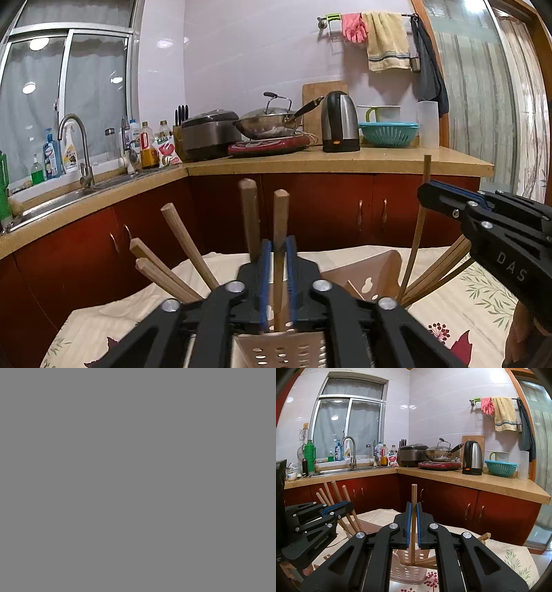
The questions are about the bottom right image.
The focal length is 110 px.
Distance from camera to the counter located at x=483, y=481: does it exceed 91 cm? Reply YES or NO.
NO
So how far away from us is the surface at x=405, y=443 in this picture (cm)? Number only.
130.8
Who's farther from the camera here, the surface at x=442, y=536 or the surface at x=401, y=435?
surface at x=401, y=435
